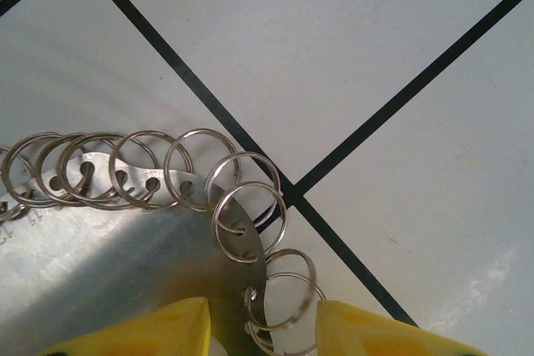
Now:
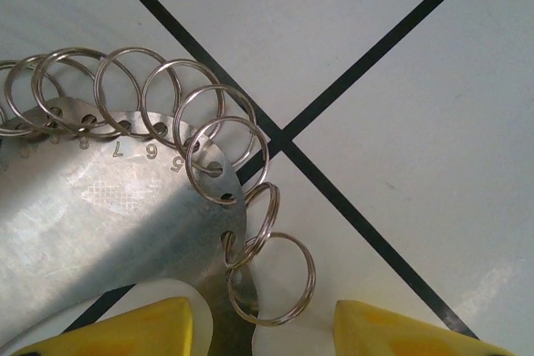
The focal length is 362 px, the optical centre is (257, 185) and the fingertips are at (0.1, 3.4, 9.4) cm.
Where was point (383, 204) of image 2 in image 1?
[385, 256]
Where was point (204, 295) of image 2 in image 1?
[225, 345]
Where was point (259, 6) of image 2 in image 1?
[275, 66]
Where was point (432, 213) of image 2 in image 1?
[429, 266]
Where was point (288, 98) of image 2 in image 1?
[301, 154]
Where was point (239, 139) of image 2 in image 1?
[260, 198]
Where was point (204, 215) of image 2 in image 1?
[226, 271]
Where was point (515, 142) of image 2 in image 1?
[509, 201]
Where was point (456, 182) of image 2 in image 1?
[453, 237]
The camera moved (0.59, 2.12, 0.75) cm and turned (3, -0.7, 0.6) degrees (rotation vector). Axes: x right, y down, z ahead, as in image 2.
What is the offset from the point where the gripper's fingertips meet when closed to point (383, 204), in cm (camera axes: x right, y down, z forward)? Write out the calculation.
In image 1: (385, 256)
Lens distortion: small
Corrected for the turn = (385, 256) rotated by (-3, 0.7, -0.6) degrees = (392, 275)
Disparity in y = 275 - 204 = 71 px
Pixels from centre = 275 - 185 = 90 px
Depth = (focal length * move down - pixels from centre * move ahead) / disparity = (362 * 2.12 - 90 * 0.75) / 71 = (767.44 - 67.5) / 71 = 699.94 / 71 = 9.9 cm
Right of the camera = (x - centre x) * depth / focal length = (383 - 257) * 9.9 / 362 = 3.4 cm
Down from the camera = (y - centre y) * depth / focal length = (204 - 185) * 9.9 / 362 = 0.5 cm
Offset = (right, down, depth) - fingertips = (3.4, 0.5, 9.9) - (0.1, 3.4, 9.4) = (3.3, -2.9, 0.5) cm
Between the fingers? no
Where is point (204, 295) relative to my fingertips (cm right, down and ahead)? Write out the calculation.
In image 1: (225, 345)
Lens distortion: small
Corrected for the turn = (225, 345) rotated by (-3, 0.7, -0.6) degrees = (231, 368)
Disparity in y = 368 - 295 = 73 px
Pixels from centre = 368 - 185 = 183 px
Depth = (focal length * move down - pixels from centre * move ahead) / disparity = (362 * 2.12 - 183 * 0.75) / 73 = (767.44 - 137.25) / 73 = 630.19 / 73 = 8.6 cm
Right of the camera = (x - centre x) * depth / focal length = (204 - 257) * 8.6 / 362 = -1.3 cm
Down from the camera = (y - centre y) * depth / focal length = (295 - 185) * 8.6 / 362 = 2.6 cm
Offset = (right, down, depth) - fingertips = (-1.3, 2.6, 8.6) - (0.1, 3.4, 9.4) = (-1.4, -0.8, -0.8) cm
Between the fingers? maybe
